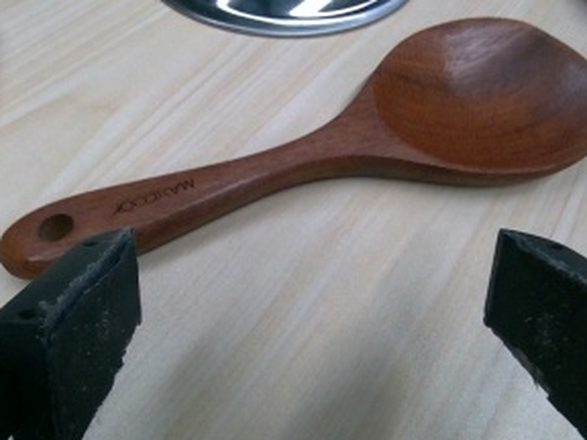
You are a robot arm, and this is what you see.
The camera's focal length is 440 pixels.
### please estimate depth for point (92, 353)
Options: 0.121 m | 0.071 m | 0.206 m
0.071 m

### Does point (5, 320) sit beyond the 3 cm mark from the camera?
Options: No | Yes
Yes

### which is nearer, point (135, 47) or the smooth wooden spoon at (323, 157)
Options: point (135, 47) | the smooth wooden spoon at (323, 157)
the smooth wooden spoon at (323, 157)

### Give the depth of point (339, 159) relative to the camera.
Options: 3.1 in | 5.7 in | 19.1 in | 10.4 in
5.7 in

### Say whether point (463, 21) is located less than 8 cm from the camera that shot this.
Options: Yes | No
No

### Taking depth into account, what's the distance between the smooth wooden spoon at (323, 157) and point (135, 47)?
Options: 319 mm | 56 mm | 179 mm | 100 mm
100 mm

